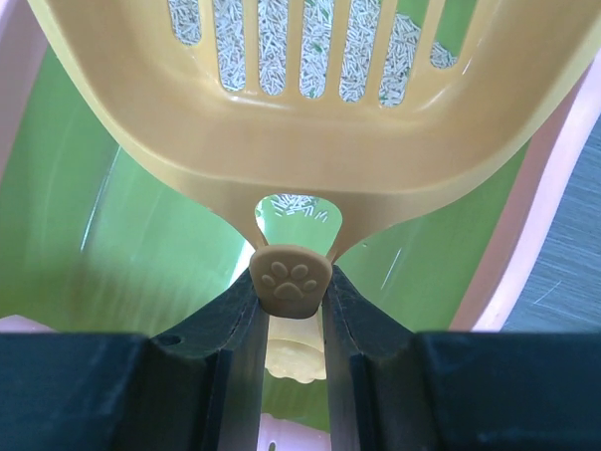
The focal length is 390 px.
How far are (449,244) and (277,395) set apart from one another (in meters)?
0.177

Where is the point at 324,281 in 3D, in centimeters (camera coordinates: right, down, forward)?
(0.7, 1.6, 11.1)

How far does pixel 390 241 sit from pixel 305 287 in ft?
0.646

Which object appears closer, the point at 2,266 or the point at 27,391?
the point at 27,391

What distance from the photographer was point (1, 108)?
0.560 feet

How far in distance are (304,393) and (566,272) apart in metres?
0.229

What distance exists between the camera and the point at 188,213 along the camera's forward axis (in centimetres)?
29.2

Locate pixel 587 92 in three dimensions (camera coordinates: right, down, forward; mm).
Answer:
(110, -51, 147)

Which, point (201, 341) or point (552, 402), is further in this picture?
point (201, 341)

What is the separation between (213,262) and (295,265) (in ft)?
0.665

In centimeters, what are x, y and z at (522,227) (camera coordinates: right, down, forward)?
(9.2, 0.1, 16.0)

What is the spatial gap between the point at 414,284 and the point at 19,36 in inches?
10.90

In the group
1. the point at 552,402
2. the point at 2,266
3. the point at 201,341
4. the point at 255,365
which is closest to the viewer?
the point at 552,402

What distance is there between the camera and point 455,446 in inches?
1.14

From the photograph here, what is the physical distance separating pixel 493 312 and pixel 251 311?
0.116 meters

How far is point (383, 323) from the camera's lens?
0.284 ft

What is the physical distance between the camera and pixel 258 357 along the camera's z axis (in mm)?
110

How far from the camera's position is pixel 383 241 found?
296mm

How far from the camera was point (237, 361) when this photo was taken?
0.075 m

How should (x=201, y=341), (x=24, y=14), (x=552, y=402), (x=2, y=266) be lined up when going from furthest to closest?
(x=2, y=266), (x=24, y=14), (x=201, y=341), (x=552, y=402)

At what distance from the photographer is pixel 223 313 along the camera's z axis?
0.093m

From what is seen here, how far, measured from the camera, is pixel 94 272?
29.8cm

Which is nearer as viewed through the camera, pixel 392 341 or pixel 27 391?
pixel 27 391
